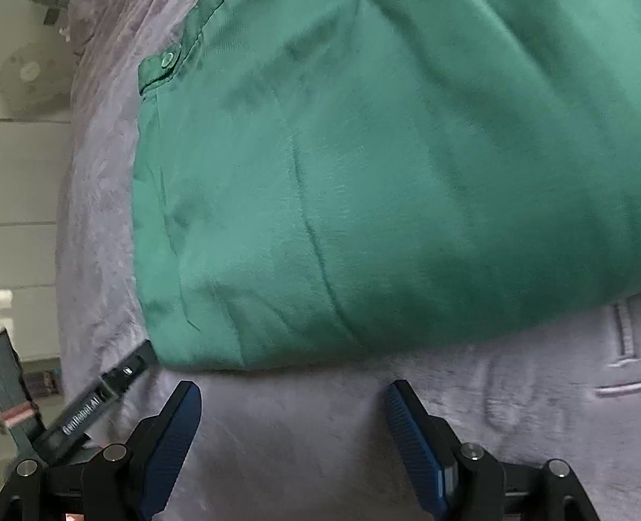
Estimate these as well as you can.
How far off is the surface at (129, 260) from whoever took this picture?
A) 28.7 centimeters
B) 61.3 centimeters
A) 28.7 centimeters
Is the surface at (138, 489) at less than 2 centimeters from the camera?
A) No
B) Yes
A) No
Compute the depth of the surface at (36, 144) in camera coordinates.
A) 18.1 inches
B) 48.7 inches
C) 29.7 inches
B) 48.7 inches
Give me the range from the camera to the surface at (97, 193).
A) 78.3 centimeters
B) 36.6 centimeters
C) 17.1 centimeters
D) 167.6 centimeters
B) 36.6 centimeters
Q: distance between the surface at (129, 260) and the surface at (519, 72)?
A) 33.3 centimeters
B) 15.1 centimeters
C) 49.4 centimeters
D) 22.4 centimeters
A) 33.3 centimeters
